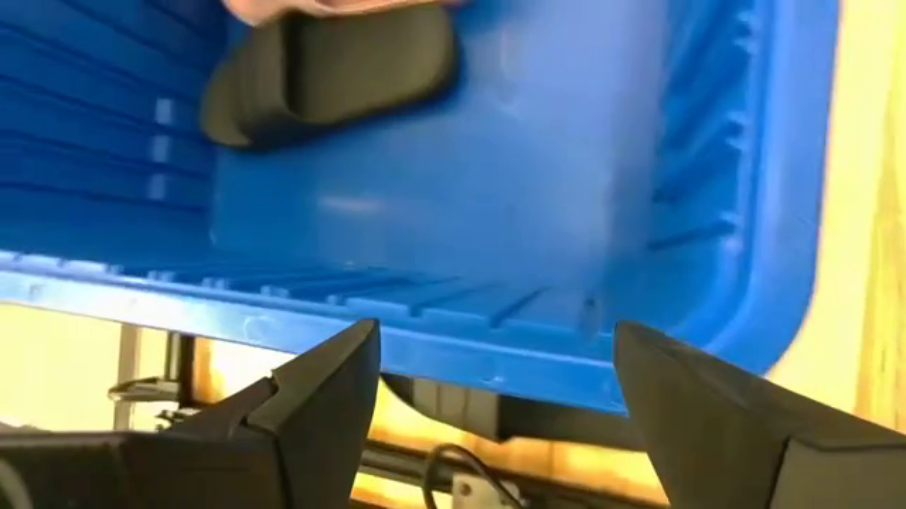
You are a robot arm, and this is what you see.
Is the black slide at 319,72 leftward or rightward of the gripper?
left
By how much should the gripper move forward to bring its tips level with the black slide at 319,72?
31.8 cm from the fingertips.
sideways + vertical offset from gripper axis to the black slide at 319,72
Move 12.7 cm to the left and 7.2 cm up.
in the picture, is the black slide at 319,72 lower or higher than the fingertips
In the picture, the black slide at 319,72 appears higher than the fingertips.
